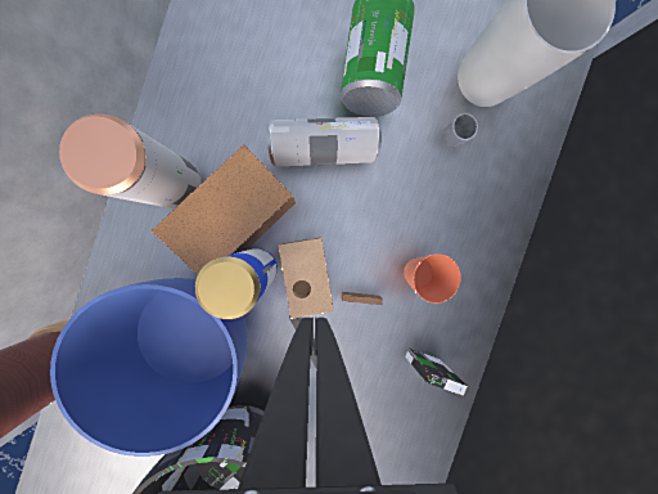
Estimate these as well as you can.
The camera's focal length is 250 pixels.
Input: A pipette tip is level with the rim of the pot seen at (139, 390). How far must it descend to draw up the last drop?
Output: 92 millimeters
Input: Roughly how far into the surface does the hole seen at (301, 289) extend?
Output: 16 millimeters
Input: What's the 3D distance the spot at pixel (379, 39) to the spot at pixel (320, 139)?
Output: 119 millimeters
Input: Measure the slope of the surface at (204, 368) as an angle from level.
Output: 0 deg
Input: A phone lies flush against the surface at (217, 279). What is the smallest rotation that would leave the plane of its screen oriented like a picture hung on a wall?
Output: 90 deg
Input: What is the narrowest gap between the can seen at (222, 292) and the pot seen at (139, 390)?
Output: 11 millimeters
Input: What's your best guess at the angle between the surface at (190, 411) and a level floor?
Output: 83 deg
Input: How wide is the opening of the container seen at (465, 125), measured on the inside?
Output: 31 millimeters
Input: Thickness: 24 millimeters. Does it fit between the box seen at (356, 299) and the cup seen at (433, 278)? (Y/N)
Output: Y
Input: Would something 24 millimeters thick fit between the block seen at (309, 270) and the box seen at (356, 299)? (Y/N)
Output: N
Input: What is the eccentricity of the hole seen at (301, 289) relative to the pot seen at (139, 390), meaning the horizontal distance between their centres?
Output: 160 millimeters
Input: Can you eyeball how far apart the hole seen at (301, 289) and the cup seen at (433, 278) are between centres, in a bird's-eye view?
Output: 164 millimeters
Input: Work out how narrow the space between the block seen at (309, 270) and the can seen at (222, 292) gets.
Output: 11 millimeters
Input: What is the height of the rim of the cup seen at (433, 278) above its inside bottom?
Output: 49 millimeters
